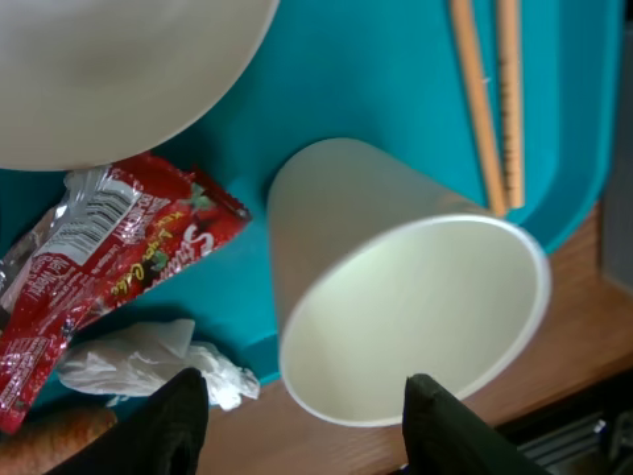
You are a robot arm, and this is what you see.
The off-center distance of the white bowl located at [37, 85] from the gripper centerline is 3 in left.
The separation between the fingertips and the stick located at [462, 45] measures 6 in.
From the viewpoint of this photo, the white bowl located at [37, 85] is 5 in away.
In the wrist view, the vertical jog that puts the tool tip in line with the white bowl located at [37, 85] is 2 in up.
